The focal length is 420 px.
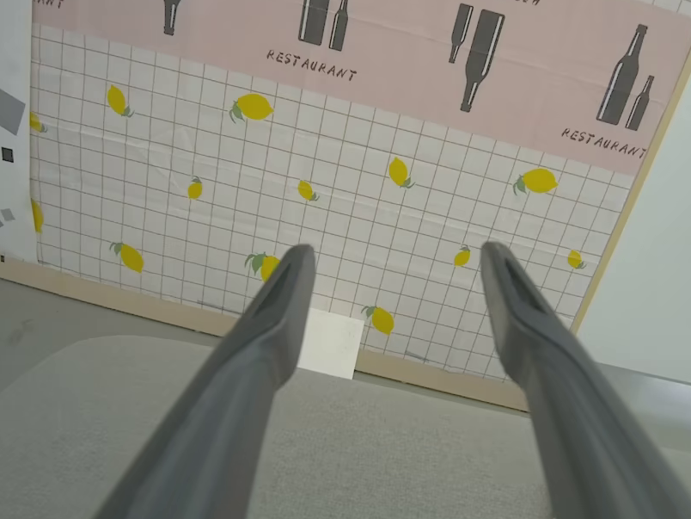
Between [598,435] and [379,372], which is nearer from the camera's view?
[598,435]

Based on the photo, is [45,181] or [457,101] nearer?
[457,101]

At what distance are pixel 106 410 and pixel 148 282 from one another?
0.710 meters

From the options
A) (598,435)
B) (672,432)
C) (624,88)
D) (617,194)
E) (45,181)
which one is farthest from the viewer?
(672,432)

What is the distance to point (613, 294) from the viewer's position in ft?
3.548

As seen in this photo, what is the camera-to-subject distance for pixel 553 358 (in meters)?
0.073

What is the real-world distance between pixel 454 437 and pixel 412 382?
25.64 inches

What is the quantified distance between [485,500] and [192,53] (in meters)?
0.862

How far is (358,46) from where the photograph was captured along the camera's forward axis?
0.763 metres

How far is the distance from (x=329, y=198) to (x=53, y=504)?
682 mm

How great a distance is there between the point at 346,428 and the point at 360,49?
2.172 feet

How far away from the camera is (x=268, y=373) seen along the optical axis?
0.084 metres

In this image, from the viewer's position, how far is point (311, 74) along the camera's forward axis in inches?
31.32

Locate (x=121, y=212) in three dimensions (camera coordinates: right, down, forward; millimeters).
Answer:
(-501, -109, 972)

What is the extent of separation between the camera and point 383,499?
0.340 metres

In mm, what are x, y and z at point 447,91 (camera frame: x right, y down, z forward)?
(196, -326, 776)

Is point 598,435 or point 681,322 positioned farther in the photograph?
point 681,322

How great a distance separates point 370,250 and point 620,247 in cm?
66.2

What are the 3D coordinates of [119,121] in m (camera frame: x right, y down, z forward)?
(-0.470, -0.288, 0.886)

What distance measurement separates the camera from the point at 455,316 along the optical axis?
0.964 m

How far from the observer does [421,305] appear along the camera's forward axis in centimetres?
96.5

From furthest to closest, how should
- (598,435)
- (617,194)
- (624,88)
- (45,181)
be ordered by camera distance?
(45,181) > (617,194) > (624,88) > (598,435)

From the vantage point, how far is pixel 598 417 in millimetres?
62
